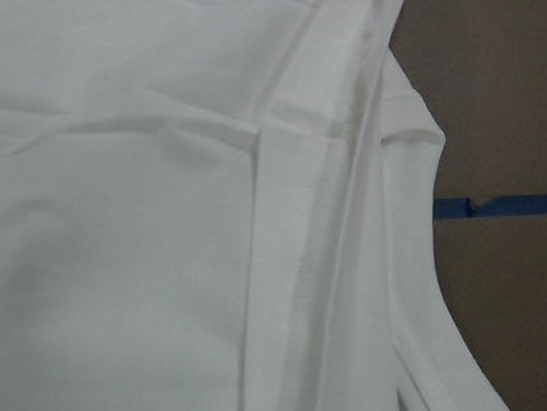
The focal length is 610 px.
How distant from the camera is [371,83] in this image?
0.301 m

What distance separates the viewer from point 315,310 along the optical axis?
0.239 m

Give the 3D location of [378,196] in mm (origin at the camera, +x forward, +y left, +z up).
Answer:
(267, -46, 4)

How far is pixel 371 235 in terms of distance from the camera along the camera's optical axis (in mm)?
257

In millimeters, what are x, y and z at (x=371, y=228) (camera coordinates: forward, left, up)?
(258, -41, -10)

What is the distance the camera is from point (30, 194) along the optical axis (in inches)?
10.06

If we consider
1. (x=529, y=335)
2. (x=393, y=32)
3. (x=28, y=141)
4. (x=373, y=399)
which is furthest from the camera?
(x=393, y=32)

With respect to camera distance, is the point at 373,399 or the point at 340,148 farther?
the point at 340,148

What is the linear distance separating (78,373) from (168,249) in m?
0.059

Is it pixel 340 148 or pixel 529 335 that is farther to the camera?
pixel 340 148

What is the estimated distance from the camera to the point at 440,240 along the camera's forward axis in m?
0.265

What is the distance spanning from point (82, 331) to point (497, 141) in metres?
0.204

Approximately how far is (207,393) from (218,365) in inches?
0.43

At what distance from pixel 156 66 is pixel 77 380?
0.497 ft

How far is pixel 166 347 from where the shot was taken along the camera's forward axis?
0.229m

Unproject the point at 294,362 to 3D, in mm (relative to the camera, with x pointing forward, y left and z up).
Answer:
(229, -8, -60)

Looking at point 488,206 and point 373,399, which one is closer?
point 373,399

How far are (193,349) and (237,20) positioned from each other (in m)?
0.172

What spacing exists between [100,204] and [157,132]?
0.044 metres

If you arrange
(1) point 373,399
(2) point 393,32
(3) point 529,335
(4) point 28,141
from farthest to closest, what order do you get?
1. (2) point 393,32
2. (4) point 28,141
3. (3) point 529,335
4. (1) point 373,399

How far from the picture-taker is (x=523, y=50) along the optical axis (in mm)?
320

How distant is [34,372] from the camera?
22.0 centimetres

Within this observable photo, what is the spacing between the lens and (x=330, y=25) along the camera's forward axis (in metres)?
0.316
